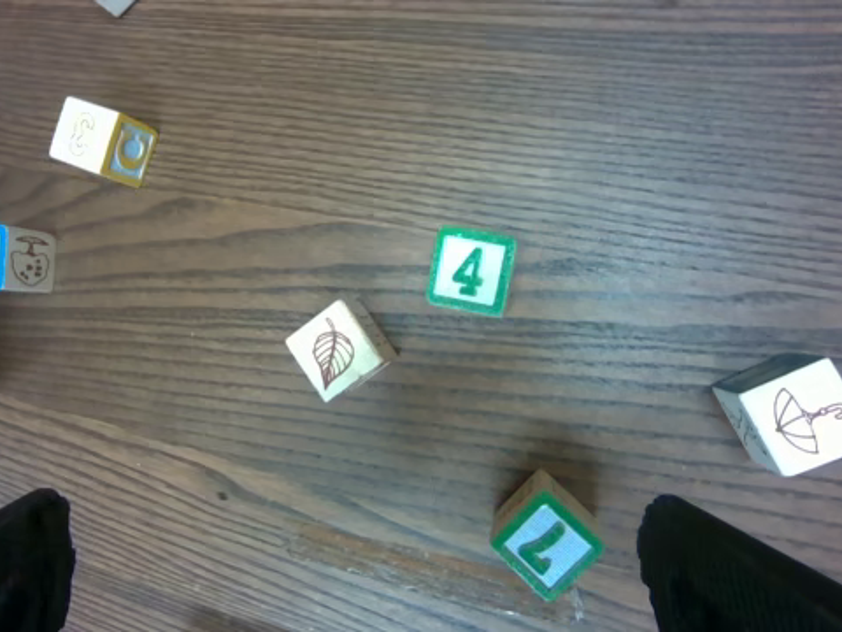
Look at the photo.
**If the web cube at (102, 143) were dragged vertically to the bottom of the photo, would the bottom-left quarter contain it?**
yes

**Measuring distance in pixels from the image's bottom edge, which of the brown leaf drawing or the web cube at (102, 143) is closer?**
the brown leaf drawing

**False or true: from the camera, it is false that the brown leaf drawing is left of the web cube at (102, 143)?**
true

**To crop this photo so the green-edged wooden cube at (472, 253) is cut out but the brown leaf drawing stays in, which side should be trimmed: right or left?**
right

